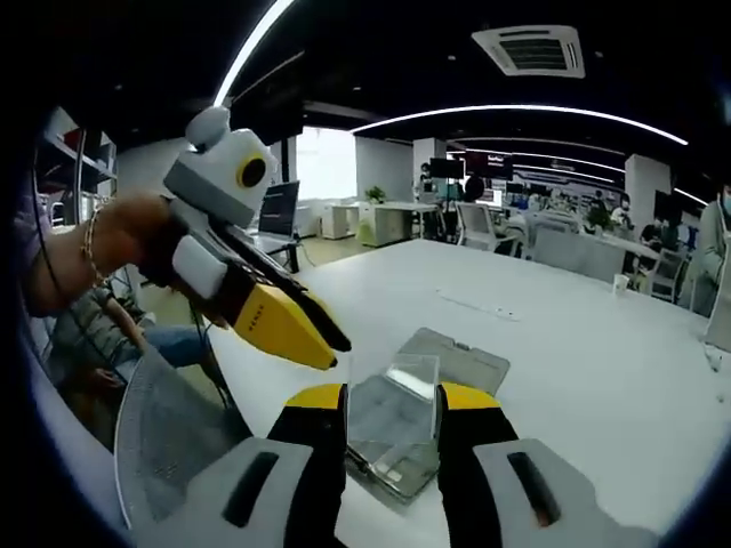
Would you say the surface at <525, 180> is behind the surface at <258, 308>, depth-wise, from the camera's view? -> Yes
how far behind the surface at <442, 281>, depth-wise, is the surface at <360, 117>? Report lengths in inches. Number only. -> 132
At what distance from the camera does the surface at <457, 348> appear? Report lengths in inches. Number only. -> 14
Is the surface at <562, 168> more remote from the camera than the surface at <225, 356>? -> Yes
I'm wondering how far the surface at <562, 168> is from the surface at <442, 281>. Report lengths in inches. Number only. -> 250
